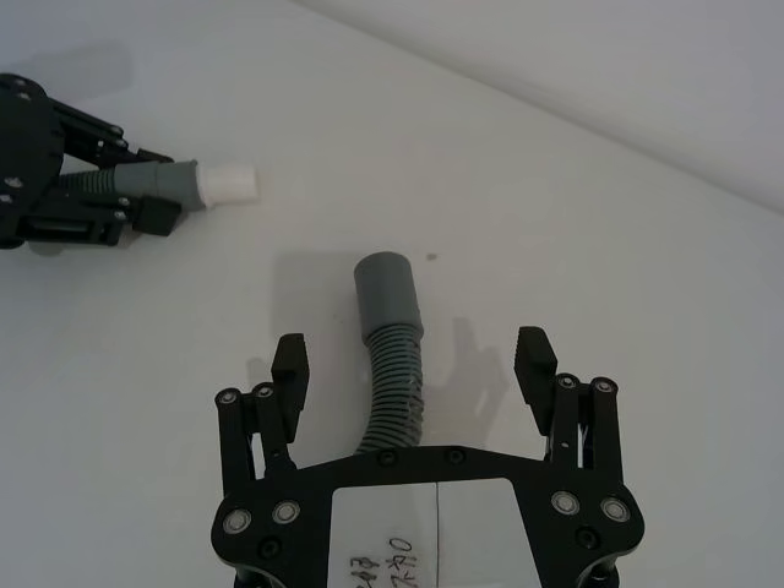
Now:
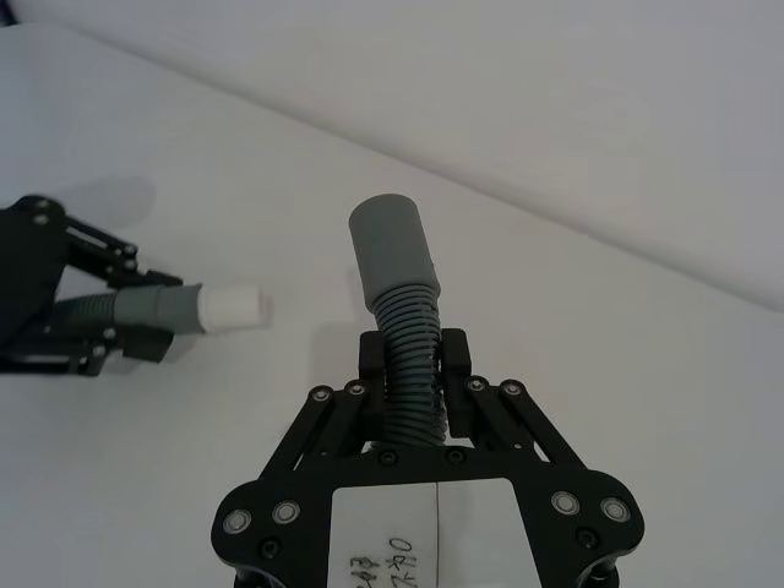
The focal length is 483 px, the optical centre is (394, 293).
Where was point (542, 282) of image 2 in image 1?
[562, 185]
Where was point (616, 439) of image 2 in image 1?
[625, 336]
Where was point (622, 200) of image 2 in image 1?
[649, 111]
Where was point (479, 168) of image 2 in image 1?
[503, 69]
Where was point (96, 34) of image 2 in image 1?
out of view
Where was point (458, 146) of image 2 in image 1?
[484, 44]
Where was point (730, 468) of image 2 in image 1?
[730, 369]
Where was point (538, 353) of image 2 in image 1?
[555, 252]
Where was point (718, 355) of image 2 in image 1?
[730, 267]
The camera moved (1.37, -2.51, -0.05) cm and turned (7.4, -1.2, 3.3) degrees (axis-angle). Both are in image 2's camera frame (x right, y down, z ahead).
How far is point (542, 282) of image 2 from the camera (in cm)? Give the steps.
In image 1: (562, 185)
Lens distortion: small
With the camera's turn undone = (562, 185) rotated by (-7.4, 1.2, -3.3) degrees = (565, 239)
Parallax in y = 239 - 282 = -43 px
Pixels from centre = 239 - 293 = -54 px
Depth = (focal length * move down - pixels from centre * move ahead) / parallax = (483 * (-2.51) - (-54) * (-0.05)) / (-43) = (-1212.33 - 2.7) / (-43) = -1215.03 / (-43) = 28.3 cm
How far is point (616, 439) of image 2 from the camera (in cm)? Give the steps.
In image 1: (625, 336)
Lens distortion: small
With the camera's turn undone = (625, 336) rotated by (-7.4, 1.2, -3.3) degrees = (646, 387)
Parallax in y = 387 - 439 = -52 px
Pixels from centre = 387 - 293 = 94 px
Depth = (focal length * move down - pixels from centre * move ahead) / parallax = (483 * (-2.51) - 94 * (-0.05)) / (-52) = (-1212.33 - (-4.7)) / (-52) = -1207.63 / (-52) = 23.2 cm
